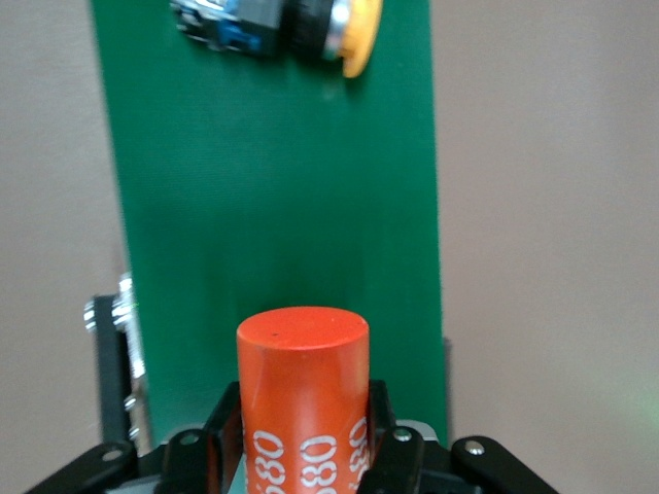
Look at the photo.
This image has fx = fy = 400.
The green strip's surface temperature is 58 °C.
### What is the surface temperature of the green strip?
The green strip's surface temperature is 58 °C.

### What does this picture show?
An orange cylinder with white digits sits between black gripper parts over a green strip, with a black, blue and yellow component lying at the far end of the strip.

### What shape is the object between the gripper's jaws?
A flat-topped cylinder.

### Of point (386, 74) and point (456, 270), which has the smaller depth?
point (386, 74)

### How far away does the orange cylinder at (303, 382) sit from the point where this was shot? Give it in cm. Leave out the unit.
11.8

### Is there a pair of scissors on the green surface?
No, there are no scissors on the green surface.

